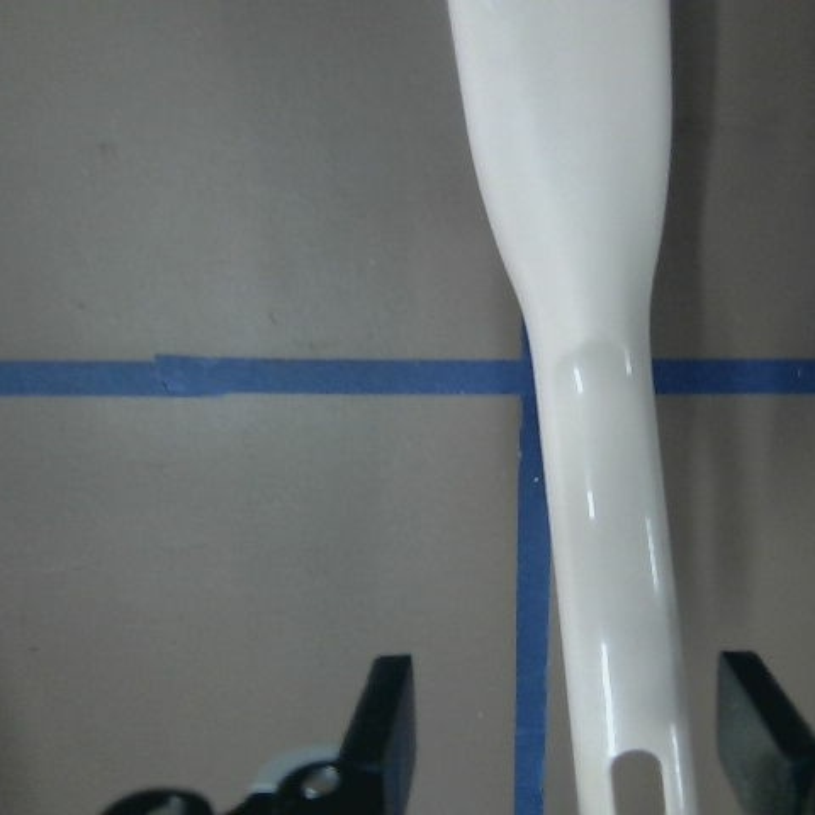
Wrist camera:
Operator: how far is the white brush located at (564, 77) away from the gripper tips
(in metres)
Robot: 0.119 metres.
